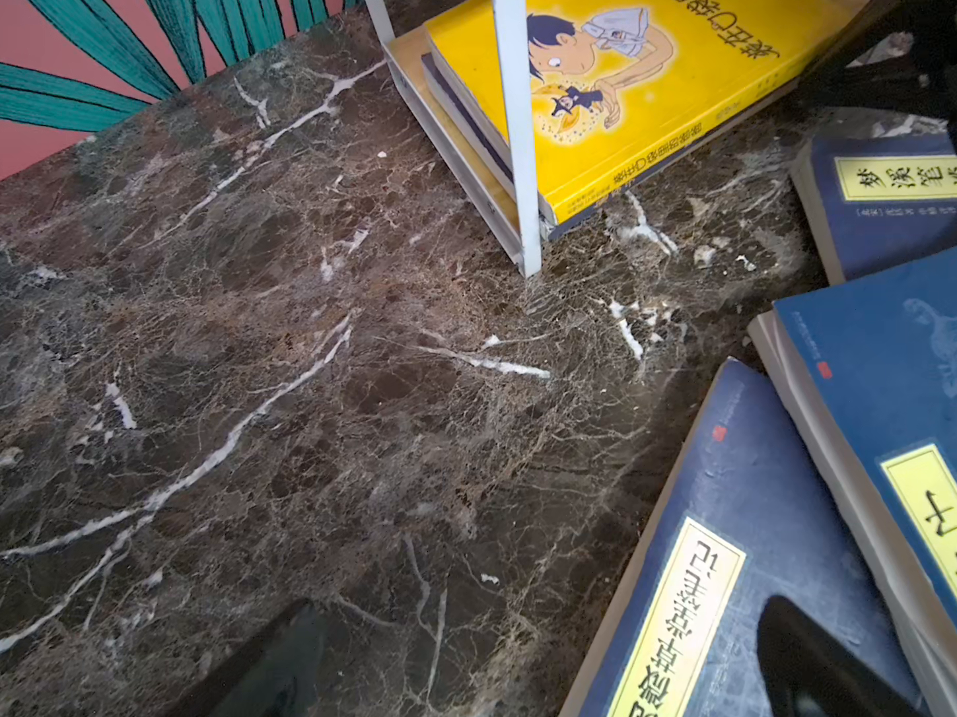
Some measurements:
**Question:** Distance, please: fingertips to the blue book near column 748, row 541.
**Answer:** Roughly 14.9 cm

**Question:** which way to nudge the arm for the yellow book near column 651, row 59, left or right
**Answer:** Right

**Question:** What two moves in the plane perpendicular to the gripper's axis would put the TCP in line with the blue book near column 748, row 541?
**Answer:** Right 10.0 cm; down 7.0 cm

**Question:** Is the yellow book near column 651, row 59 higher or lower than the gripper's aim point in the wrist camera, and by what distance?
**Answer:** Up 12.0 cm

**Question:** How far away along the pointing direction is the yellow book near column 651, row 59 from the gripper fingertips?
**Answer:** Roughly 24.0 cm

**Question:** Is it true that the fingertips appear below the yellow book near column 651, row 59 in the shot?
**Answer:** Yes

